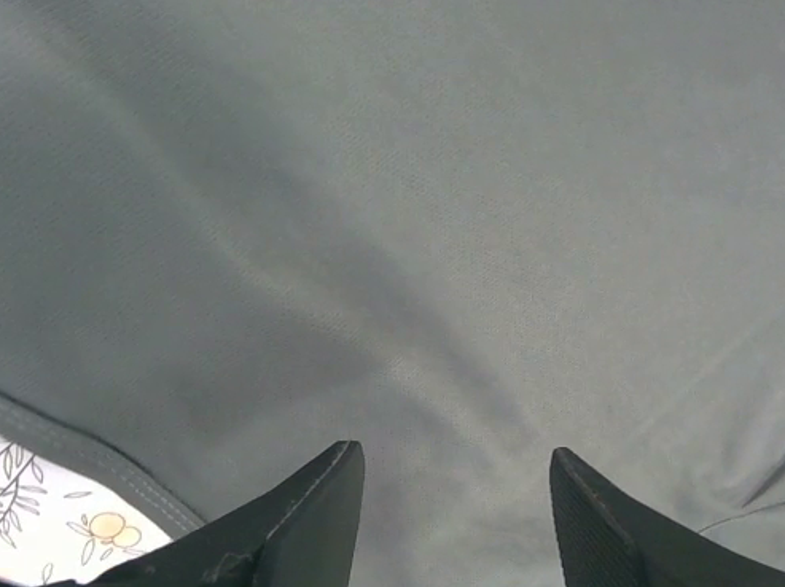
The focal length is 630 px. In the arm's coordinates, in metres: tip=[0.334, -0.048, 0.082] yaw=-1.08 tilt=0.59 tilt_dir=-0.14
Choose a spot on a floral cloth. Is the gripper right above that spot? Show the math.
Floral cloth: pixel (40, 524)
Spot straight below the gripper: (379, 361)
Gap right in the picture ≈ -0.108 m
Gap up in the picture ≈ -0.040 m
Picture right, in the arm's axes = (cos(yaw), sin(yaw)) = (cos(-1.08), sin(-1.08)) = (0.471, -0.882)
Picture up, in the arm's axes = (-sin(yaw), cos(yaw)) = (0.882, 0.471)
Move = gap right × picture right + gap up × picture up = -0.108 × (0.471, -0.882) + (-0.040) × (0.882, 0.471) = (-0.086, 0.076) m
Target = tip + move = (0.334, -0.048) + (-0.086, 0.076) = (0.248, 0.028) m
Length of the move = √((-0.086)² + 0.076²) = 0.115 m
Lined up (within 0.02 m)? 0.115 ≥ 0.02, so no
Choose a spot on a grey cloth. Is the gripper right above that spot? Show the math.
Grey cloth: pixel (658, 234)
Spot straight below the gripper: (379, 361)
Gap right in the picture ≈ 0.105 m
Gap up in the picture ≈ 0.035 m
Picture right, in the arm's axes = (cos(yaw), sin(yaw)) = (cos(-1.08), sin(-1.08)) = (0.471, -0.882)
Picture up, in the arm's axes = (-sin(yaw), cos(yaw)) = (0.882, 0.471)
Move = gap right × picture right + gap up × picture up = 0.105 × (0.471, -0.882) + 0.035 × (0.882, 0.471) = (0.080, -0.076) m
Target = tip + move = (0.334, -0.048) + (0.080, -0.076) = (0.414, -0.124) m
Length of the move = √(0.080² + (-0.076)²) = 0.110 m
Lined up (within 0.02 m)? 0.110 ≥ 0.02, so no
